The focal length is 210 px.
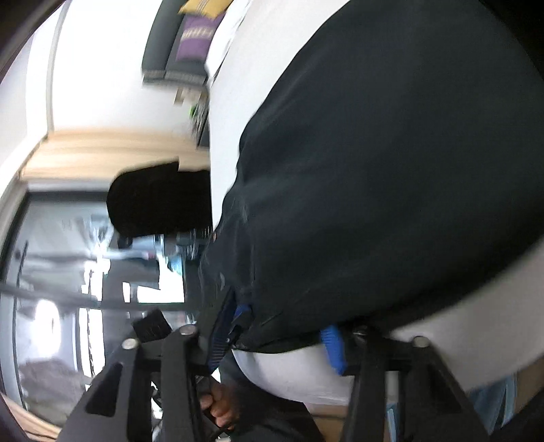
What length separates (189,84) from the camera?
1.505 m

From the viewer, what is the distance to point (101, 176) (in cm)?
122.7

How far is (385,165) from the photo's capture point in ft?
0.293

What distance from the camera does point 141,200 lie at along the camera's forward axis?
1266 mm

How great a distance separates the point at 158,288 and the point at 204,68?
2.748 meters

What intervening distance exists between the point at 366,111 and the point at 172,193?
4.981 ft

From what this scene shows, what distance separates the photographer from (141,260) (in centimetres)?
229.0

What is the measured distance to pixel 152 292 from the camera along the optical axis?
252.9 centimetres

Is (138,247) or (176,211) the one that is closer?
(176,211)

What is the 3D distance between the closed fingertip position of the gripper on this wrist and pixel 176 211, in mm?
1479

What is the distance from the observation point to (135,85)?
4.491ft

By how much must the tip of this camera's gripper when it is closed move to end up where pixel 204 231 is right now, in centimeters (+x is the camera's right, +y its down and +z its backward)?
(-55.3, -6.5, -151.9)

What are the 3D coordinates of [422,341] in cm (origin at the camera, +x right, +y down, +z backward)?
(6.6, 4.7, -6.5)

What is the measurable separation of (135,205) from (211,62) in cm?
116.1

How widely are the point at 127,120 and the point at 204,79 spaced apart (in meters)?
0.997

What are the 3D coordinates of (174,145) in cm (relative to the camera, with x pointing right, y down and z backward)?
(-100.3, -93.0, -184.4)

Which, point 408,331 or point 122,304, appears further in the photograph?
point 122,304

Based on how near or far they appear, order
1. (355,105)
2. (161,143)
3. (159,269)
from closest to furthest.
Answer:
(355,105), (161,143), (159,269)

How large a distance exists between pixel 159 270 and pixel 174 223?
1.416m

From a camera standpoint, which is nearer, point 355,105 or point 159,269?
point 355,105

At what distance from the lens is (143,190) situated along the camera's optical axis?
1267 millimetres

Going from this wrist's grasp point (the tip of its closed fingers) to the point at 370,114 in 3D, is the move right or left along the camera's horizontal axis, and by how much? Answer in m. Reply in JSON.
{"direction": "right", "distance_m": 0.055}

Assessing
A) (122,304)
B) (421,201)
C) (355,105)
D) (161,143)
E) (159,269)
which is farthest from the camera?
(159,269)

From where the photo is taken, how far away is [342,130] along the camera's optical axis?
0.367 ft

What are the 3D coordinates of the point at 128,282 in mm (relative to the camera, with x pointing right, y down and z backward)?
(-1950, 651, -2296)

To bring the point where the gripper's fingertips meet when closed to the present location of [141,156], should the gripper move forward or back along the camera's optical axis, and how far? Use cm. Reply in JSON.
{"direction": "forward", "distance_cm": 142.6}

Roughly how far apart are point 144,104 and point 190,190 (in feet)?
4.258
